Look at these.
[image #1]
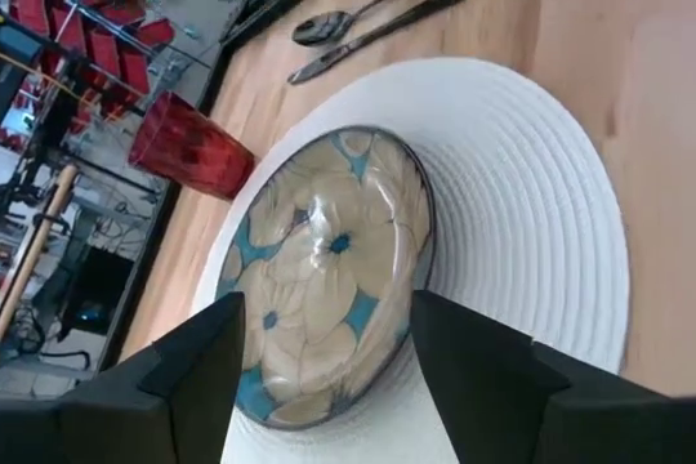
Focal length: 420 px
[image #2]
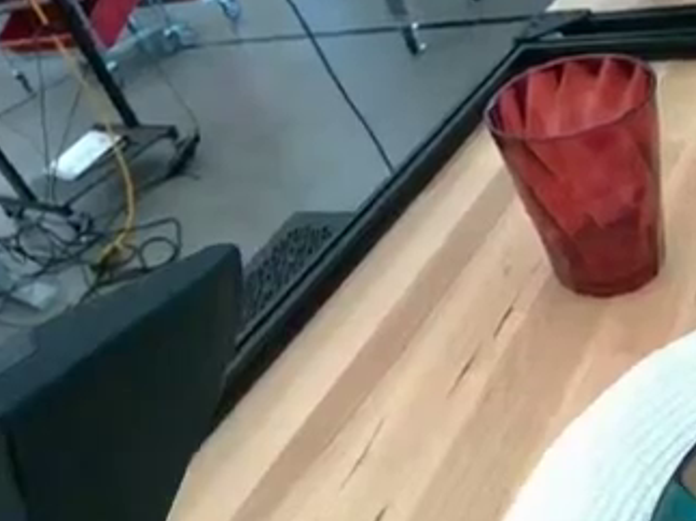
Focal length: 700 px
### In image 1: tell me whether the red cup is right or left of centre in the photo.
left

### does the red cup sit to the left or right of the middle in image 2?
right

